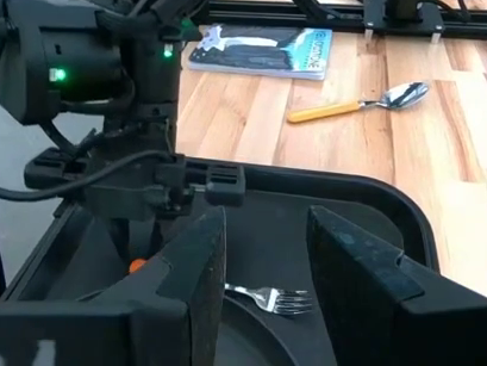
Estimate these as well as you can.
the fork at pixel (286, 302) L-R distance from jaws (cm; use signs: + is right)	3.4
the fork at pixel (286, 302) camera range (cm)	32.9
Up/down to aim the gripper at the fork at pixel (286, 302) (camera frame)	down
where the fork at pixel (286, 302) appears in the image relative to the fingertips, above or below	below
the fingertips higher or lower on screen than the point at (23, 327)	higher
